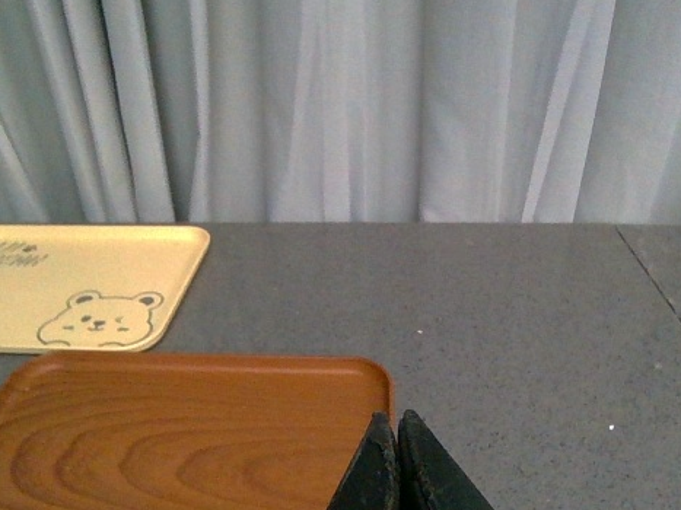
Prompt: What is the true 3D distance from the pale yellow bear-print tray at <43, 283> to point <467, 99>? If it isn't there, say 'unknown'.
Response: 18.9 inches

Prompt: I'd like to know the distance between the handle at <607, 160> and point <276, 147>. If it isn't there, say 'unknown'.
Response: unknown

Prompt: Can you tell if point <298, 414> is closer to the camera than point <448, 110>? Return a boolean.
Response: true

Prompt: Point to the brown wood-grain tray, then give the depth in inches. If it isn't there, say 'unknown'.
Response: <146, 481>, 14.9 inches

